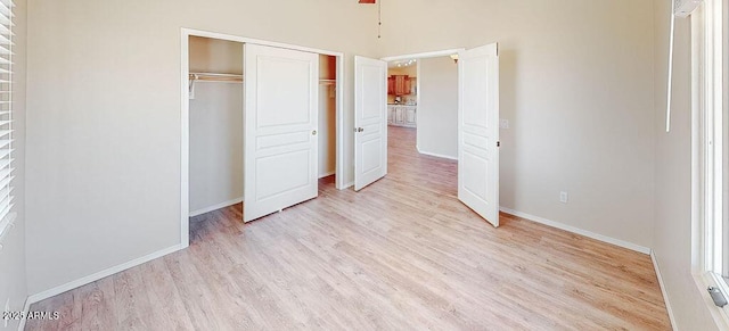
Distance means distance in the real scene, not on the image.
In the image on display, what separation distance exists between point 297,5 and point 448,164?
4518 mm

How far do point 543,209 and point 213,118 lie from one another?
411cm

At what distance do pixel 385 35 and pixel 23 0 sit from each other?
4.29 metres

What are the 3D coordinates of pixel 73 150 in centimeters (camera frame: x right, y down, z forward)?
(-212, -11, 239)

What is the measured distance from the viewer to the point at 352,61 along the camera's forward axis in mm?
4996

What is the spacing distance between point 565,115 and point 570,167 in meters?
0.56

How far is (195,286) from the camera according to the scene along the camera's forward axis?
249cm

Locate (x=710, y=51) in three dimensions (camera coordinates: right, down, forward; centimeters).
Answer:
(151, -50, 143)

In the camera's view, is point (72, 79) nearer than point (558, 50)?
Yes

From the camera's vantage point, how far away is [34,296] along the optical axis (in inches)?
89.4

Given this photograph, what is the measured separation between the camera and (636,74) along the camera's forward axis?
2.95m

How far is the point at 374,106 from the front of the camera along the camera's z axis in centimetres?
534

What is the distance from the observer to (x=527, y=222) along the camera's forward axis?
12.4ft

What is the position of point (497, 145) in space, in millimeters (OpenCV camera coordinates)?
(1444, -223, 3562)

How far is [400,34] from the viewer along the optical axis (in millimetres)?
5180

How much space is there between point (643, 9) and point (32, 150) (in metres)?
4.90

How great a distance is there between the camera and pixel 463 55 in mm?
4188

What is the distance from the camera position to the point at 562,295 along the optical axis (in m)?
2.35

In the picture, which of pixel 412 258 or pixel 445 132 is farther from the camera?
pixel 445 132

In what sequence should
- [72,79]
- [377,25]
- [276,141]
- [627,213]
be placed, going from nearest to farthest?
[72,79] < [627,213] < [276,141] < [377,25]

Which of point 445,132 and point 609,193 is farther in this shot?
point 445,132

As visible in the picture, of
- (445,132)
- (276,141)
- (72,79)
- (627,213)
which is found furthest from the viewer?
(445,132)

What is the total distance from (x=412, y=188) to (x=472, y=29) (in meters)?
2.45
